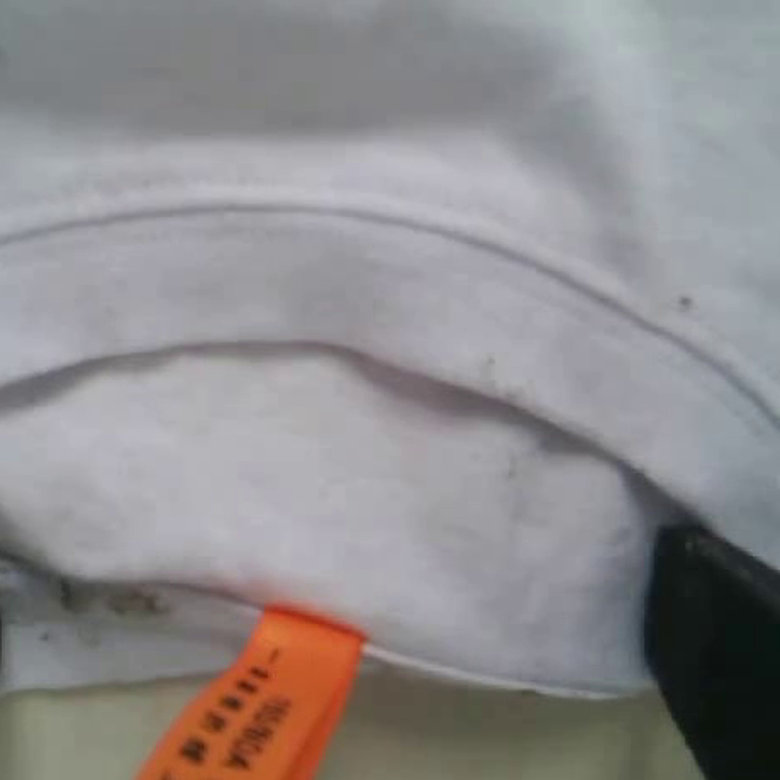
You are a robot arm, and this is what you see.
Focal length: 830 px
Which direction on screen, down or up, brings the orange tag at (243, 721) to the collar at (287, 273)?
up
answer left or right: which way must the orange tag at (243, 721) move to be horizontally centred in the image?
right
